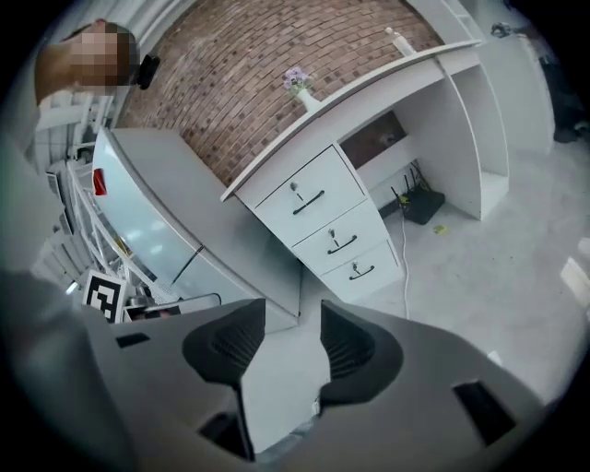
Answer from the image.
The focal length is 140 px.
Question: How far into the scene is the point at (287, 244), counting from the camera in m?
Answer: 0.494

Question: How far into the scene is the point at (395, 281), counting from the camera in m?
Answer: 0.551

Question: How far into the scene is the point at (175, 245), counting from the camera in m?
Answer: 0.468

